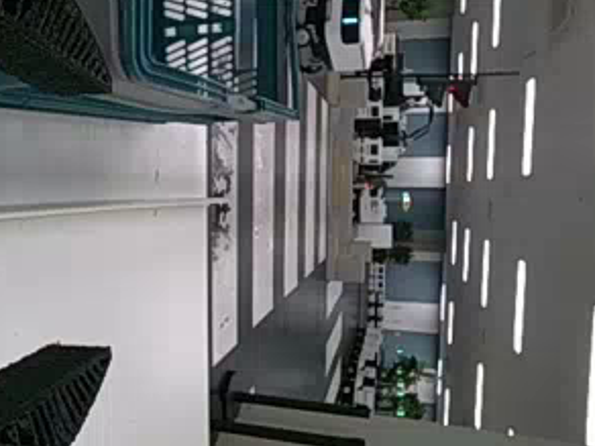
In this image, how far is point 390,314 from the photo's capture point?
13760mm

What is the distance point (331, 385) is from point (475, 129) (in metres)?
6.143

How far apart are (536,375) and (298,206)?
11.494 feet

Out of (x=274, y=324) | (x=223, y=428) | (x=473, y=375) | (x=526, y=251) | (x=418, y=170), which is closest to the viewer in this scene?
(x=223, y=428)

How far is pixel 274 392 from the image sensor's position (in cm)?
396.7

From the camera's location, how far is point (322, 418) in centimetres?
295.7

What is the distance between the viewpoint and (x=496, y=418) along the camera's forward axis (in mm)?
7083

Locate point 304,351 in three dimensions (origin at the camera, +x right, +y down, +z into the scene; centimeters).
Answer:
(7.7, 151.3, 522.4)

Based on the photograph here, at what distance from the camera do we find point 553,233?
195.23 inches

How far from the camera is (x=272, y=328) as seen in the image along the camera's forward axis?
3789mm

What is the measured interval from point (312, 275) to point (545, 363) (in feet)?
9.124

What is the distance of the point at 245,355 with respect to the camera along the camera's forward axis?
312.8cm

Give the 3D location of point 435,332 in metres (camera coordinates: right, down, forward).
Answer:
(4.039, 3.255, 13.266)

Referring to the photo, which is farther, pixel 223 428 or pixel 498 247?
pixel 498 247

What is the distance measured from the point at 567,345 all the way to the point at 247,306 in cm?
334.5

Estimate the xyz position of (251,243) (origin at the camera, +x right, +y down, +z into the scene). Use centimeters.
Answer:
(-33.4, 14.7, 317.7)

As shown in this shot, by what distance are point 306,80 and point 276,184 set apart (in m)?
1.692

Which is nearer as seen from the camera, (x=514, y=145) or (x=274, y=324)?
(x=274, y=324)

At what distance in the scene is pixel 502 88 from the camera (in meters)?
7.479

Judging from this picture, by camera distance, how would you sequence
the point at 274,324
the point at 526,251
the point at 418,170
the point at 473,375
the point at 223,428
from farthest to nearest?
the point at 418,170 > the point at 473,375 > the point at 526,251 > the point at 274,324 > the point at 223,428

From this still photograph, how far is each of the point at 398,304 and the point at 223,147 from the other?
39.282 ft

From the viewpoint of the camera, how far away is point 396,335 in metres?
13.682
